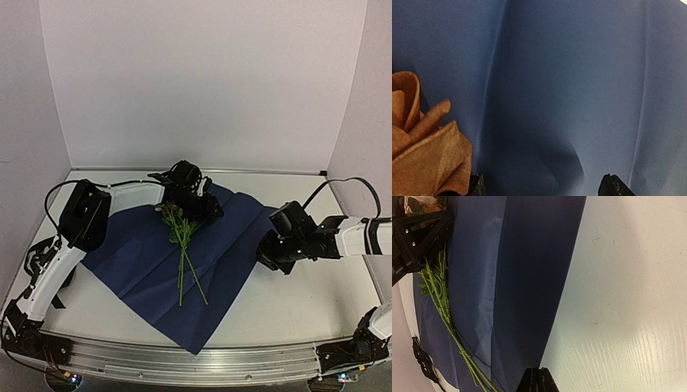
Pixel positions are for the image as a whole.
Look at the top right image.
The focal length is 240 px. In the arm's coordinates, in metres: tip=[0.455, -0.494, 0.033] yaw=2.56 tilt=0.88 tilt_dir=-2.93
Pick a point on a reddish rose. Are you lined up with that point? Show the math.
Reddish rose: pixel (396, 148)
Where the gripper would land if it went straight down: (527, 177)
Error right in the picture ≈ -0.060 m
Error up in the picture ≈ 0.022 m
Picture right, in the arm's axes = (cos(yaw), sin(yaw)) = (cos(2.56), sin(2.56)) = (-0.836, 0.549)
Picture up, in the arm's axes = (-sin(yaw), cos(yaw)) = (-0.549, -0.836)
Move = error right × picture right + error up × picture up = -0.060 × (-0.836, 0.549) + 0.022 × (-0.549, -0.836) = (0.038, -0.051) m
Target = tip + move = (0.455, -0.494) + (0.038, -0.051) = (0.493, -0.545) m
Length of the move = √(0.038² + (-0.051)²) = 0.064 m
Lined up (within 0.02 m)? 0.064 ≥ 0.02, so no
